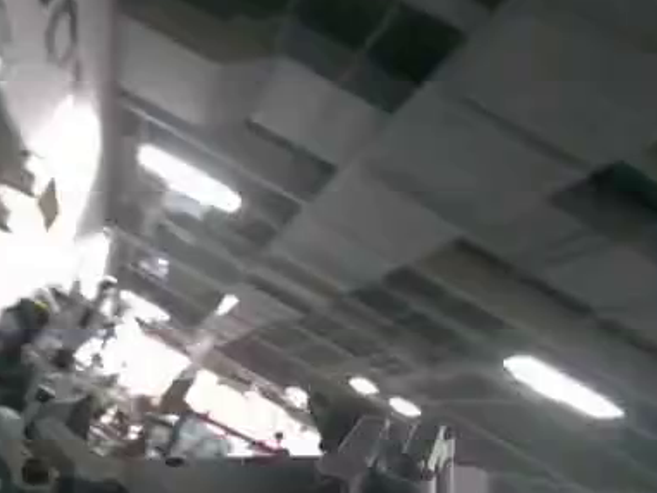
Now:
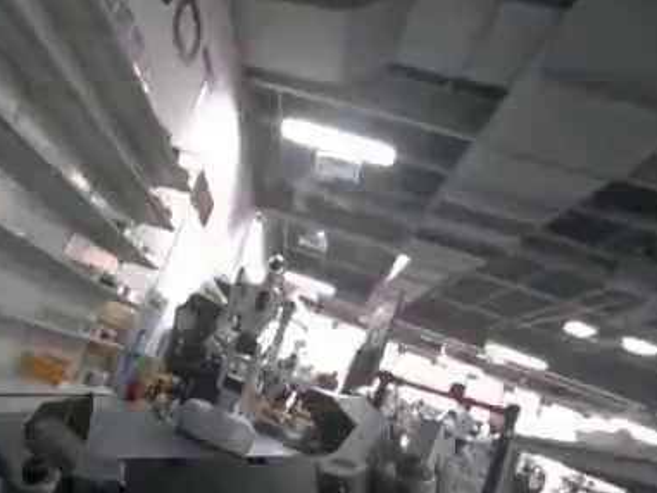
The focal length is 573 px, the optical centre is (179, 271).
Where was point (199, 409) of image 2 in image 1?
[1, 418]
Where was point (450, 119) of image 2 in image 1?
[289, 183]
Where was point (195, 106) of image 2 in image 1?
[56, 113]
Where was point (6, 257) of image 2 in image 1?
out of view
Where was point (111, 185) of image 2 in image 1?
out of view
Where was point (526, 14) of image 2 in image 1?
[361, 109]
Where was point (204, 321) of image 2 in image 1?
[28, 327]
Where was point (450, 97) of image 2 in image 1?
[292, 163]
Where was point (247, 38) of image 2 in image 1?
[123, 61]
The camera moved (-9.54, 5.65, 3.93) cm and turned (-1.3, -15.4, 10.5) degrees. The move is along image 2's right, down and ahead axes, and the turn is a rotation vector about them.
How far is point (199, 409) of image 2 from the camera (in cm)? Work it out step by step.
Match in image 1: (1, 418)
Lens distortion: small
Without the rotation = (1, 418) rotated by (1.3, 15.4, -10.5) degrees = (187, 414)
Shift in x = 187 - 199 = -12 px
Pixels from centre = 187 - 179 = 8 px
Depth = (focal length · move right - pixels from centre · move ahead) / shift = (573 · (-9.54) - 8 · 3.93) / (-12) = (-5466.42 - 31.44) / (-12) = -5497.86 / (-12) = 458.2 cm
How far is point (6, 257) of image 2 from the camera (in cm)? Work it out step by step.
Match in image 1: out of view, so can't triangulate
Estimated depth ≈ 276.2 cm
